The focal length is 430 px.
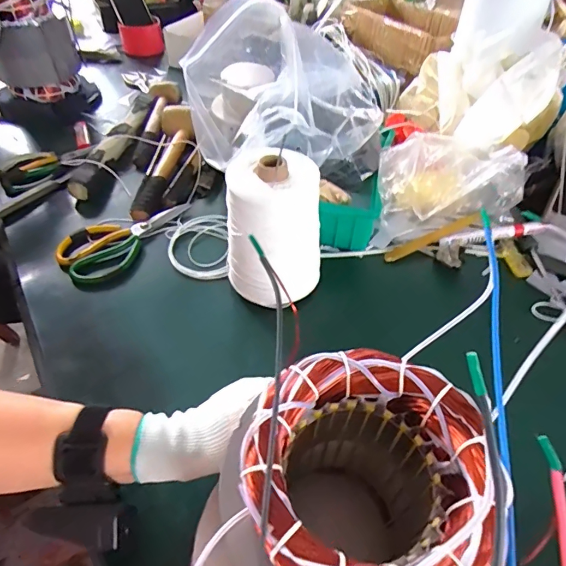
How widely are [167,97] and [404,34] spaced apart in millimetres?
487

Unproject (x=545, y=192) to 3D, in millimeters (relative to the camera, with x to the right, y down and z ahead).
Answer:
(413, -142, 673)

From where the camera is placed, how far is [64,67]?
84.7cm

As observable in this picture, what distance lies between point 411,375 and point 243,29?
1.462ft

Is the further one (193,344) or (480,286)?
(480,286)

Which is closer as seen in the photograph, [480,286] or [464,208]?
[480,286]

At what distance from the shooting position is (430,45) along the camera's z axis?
31.31 inches

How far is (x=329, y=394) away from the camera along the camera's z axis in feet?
0.862

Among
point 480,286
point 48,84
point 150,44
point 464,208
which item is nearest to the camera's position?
point 480,286

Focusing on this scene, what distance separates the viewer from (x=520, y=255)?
59.4 centimetres

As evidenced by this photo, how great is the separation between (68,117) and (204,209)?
0.443m

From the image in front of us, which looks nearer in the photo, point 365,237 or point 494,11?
point 365,237

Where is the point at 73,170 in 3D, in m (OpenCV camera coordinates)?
(-0.338, -0.181, 0.691)

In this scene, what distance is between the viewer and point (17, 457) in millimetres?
309

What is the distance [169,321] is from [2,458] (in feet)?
0.761

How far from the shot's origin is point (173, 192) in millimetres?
652

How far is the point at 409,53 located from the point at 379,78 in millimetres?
119

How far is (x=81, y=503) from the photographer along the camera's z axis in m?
0.320

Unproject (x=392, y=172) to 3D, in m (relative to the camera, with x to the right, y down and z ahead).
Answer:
(0.145, -0.146, 0.565)

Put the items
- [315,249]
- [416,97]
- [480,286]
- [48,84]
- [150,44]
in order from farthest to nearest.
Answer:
[150,44]
[48,84]
[416,97]
[480,286]
[315,249]

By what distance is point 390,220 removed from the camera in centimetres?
64.6

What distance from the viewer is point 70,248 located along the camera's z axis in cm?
58.7

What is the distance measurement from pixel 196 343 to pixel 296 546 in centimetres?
34.2
